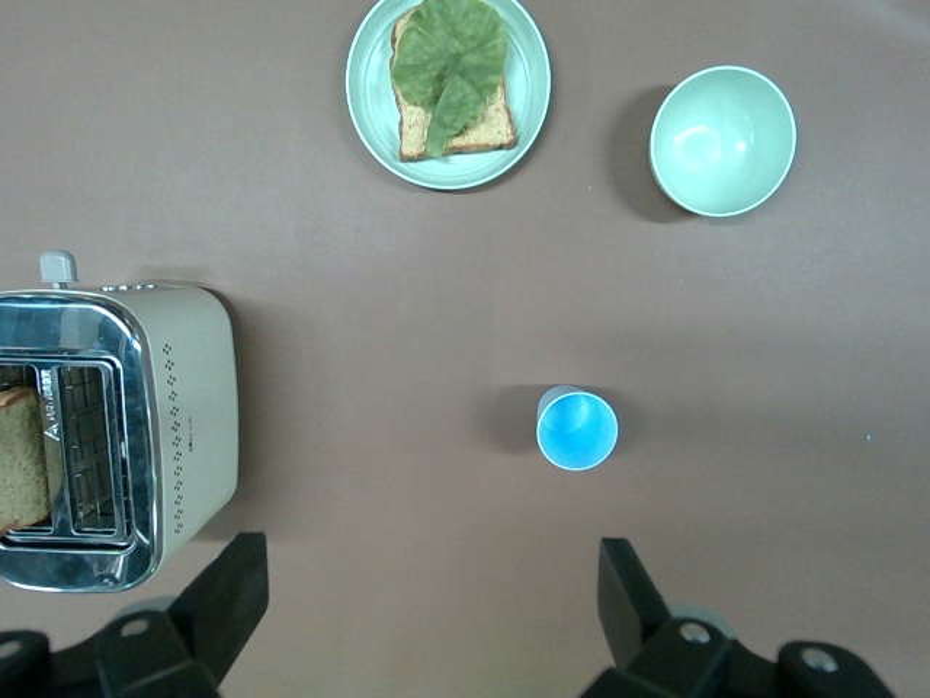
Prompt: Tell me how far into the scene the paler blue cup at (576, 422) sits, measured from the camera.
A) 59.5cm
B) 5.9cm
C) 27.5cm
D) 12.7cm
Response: A) 59.5cm

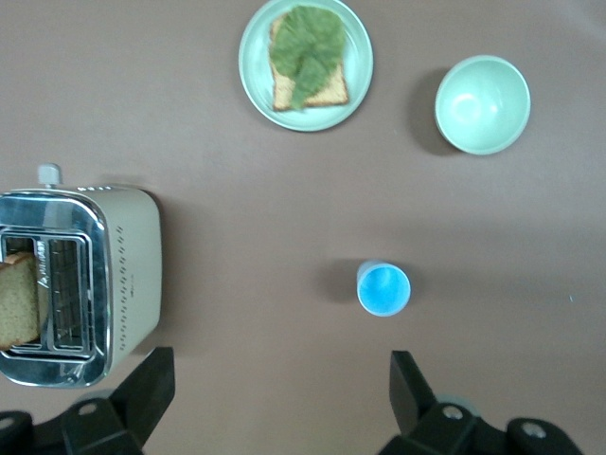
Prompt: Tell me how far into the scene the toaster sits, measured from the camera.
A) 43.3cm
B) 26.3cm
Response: A) 43.3cm

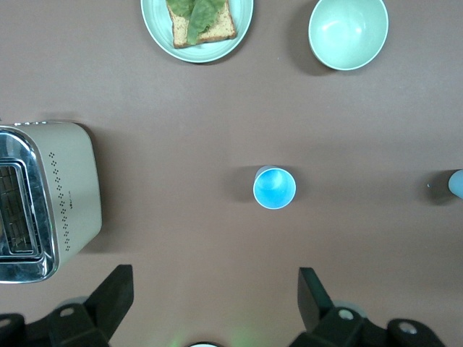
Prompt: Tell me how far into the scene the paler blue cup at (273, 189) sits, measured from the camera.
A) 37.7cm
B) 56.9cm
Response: B) 56.9cm

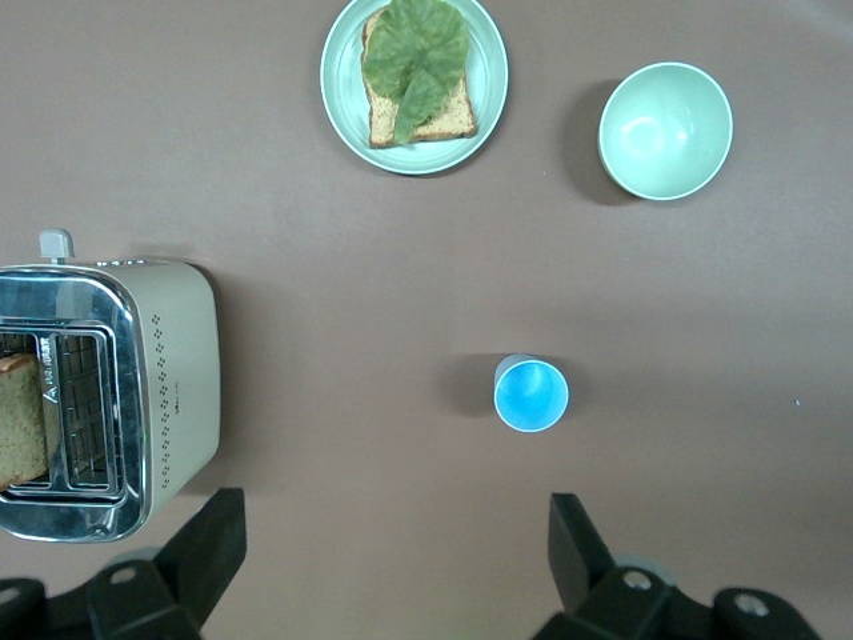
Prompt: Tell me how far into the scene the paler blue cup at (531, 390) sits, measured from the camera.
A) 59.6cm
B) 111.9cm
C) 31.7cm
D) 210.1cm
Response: A) 59.6cm

